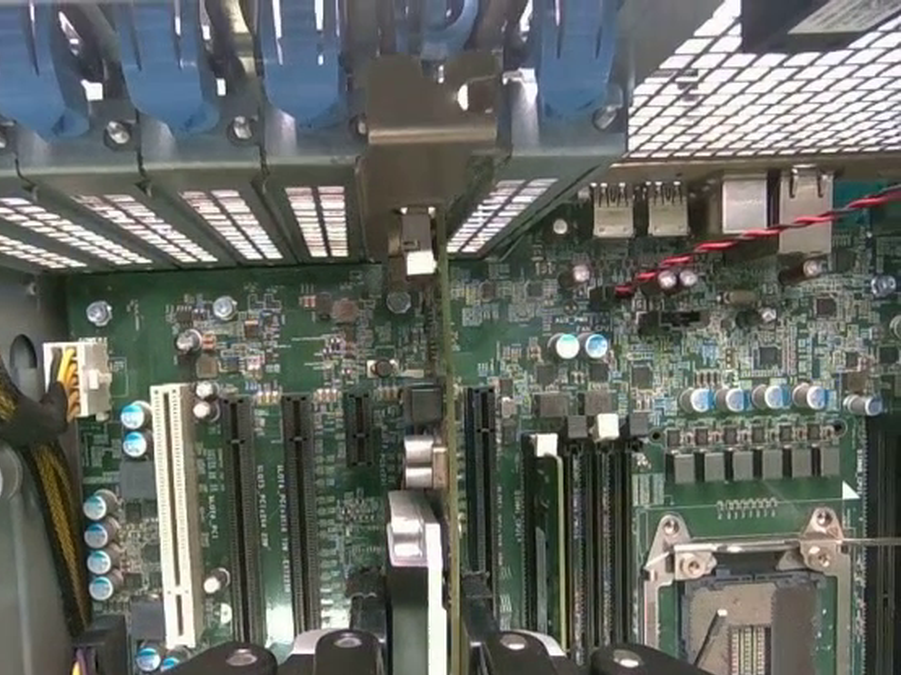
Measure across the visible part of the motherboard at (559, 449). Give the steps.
Physical span ≈ 26.6 cm
Edges: (106, 415), (867, 473)
Span in pixels = √((867 - 106)² + (473 - 415)²) = 763 px
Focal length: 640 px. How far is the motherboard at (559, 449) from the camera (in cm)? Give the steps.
Depth = focal length · physical span / span in pixels = 640 · 26.6 / 763 = 22.3 cm
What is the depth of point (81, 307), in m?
0.212
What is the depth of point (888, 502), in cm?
22.5
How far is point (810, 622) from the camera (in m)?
0.226
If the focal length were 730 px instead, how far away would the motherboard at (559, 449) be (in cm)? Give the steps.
Depth = focal length · physical span / span in pixels = 730 · 26.6 / 763 = 25.4 cm
